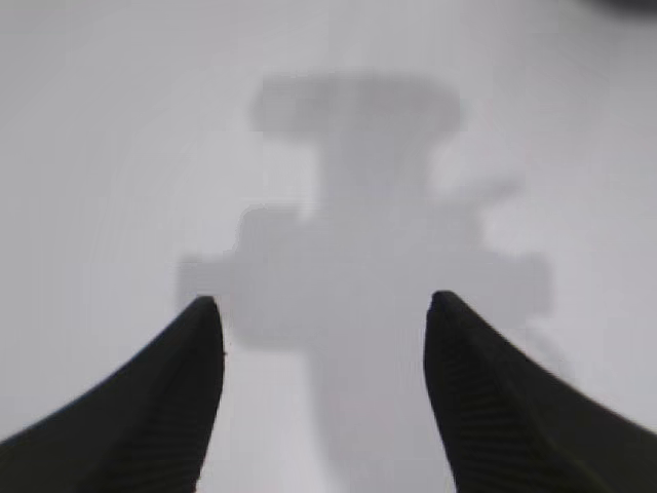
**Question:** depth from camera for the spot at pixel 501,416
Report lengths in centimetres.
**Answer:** I'd say 7.6 centimetres.

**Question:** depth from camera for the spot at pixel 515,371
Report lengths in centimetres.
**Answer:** I'd say 8.4 centimetres.

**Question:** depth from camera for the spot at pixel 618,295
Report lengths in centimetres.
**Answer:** I'd say 20.3 centimetres.

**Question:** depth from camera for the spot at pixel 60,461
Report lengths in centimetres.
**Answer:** I'd say 6.1 centimetres.

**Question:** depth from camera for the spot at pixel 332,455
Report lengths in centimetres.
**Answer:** I'd say 19.8 centimetres.

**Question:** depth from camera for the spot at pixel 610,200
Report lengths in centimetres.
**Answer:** I'd say 20.9 centimetres.

